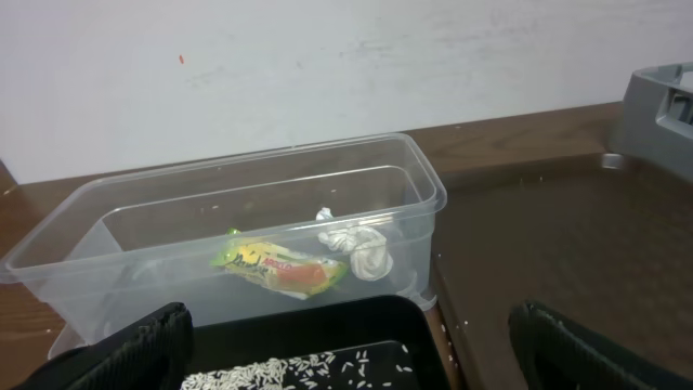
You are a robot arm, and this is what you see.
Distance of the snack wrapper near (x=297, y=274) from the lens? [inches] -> Around 10 inches.
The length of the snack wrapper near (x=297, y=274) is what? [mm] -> Around 90 millimeters.
